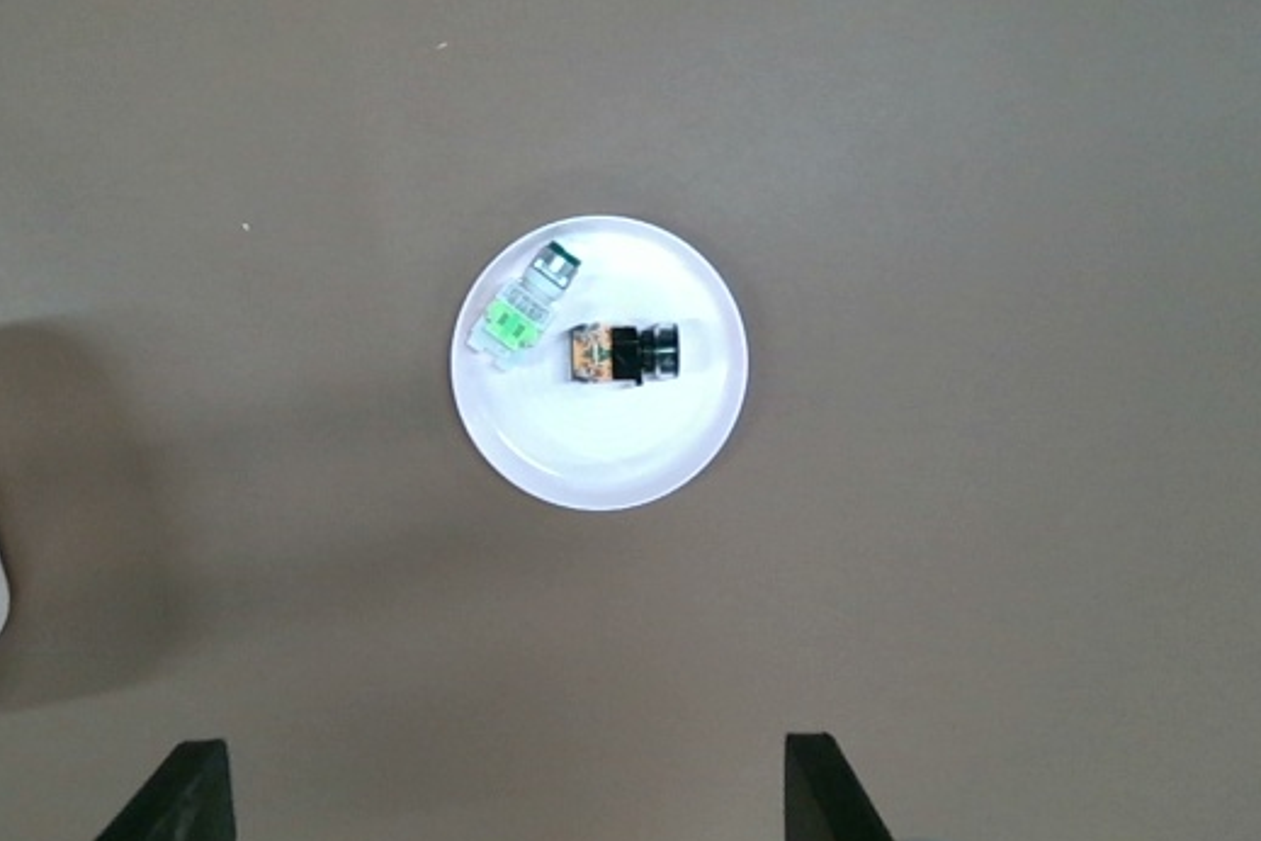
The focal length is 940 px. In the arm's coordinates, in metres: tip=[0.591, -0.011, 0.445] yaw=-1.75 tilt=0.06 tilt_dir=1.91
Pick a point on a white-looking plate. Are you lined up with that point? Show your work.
White-looking plate: at (589, 446)
Spot straight below the gripper: (579, 406)
Error right in the image ≈ 0.006 m
Error up in the image ≈ -0.026 m
Image right, in the arm's axes = (cos(yaw), sin(yaw)) = (cos(-1.75), sin(-1.75)) = (-0.178, -0.984)
Image up, in the arm's axes = (-sin(yaw), cos(yaw)) = (0.984, -0.178)
Move = error right * image right + error up * image up = 0.006 * (-0.178, -0.984) + (-0.026) * (0.984, -0.178) = (-0.027, -0.001) m
New position = tip + move = (0.591, -0.011) + (-0.027, -0.001) = (0.564, -0.012) m
Distance to move = sqrt((-0.027)^2 + (-0.001)^2) = 0.027 m
Lined up (within 0.02 m)? 0.027 >= 0.02, so no
